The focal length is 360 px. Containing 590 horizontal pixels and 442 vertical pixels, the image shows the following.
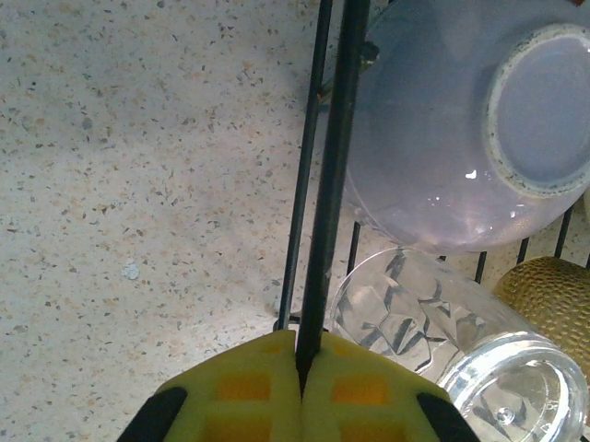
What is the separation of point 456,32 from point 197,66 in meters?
0.112

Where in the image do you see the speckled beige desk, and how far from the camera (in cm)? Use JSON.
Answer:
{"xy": [138, 184], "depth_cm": 16.9}

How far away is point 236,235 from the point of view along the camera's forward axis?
0.603ft

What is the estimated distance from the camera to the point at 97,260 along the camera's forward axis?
0.170 m

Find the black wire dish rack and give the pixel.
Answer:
(333,166)

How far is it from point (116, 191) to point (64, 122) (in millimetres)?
37

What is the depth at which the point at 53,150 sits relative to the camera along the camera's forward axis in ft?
0.520

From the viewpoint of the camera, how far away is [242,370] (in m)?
0.071

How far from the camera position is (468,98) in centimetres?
10.4

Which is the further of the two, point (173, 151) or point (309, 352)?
point (173, 151)

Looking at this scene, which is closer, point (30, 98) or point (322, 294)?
point (322, 294)

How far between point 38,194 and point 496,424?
7.93 inches

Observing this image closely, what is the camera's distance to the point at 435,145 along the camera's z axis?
4.35 inches

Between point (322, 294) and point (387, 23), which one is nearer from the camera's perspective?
point (322, 294)

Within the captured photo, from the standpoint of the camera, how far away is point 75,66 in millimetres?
155

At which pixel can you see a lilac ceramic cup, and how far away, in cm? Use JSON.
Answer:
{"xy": [461, 120], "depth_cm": 10.5}

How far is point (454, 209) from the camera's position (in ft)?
0.390

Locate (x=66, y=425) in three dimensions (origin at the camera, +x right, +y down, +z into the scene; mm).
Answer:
(-116, 104, 180)

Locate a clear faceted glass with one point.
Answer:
(415, 313)

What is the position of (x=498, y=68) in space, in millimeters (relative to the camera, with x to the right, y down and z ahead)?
(58, -44, 102)

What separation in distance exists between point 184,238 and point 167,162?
0.125 ft
